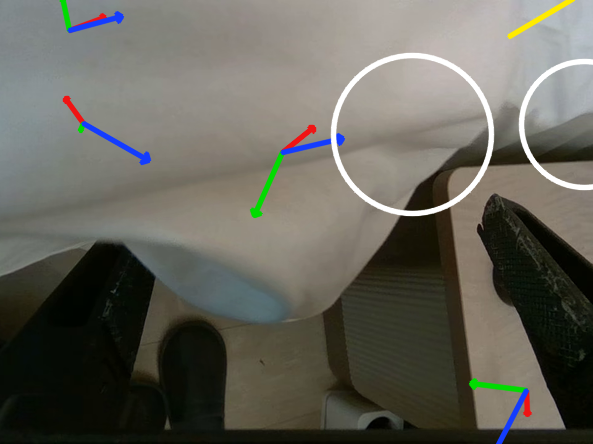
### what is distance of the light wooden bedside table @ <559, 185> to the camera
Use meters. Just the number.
0.392

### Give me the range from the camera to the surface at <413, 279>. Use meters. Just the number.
0.574

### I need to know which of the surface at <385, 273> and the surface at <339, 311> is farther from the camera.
surface at <339, 311>

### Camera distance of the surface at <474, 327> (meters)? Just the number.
0.335

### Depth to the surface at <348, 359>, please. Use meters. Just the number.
0.768

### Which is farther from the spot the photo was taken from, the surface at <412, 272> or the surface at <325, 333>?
surface at <325, 333>

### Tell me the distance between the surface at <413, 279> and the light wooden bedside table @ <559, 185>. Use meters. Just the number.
0.236

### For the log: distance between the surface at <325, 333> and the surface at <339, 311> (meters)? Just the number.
0.088

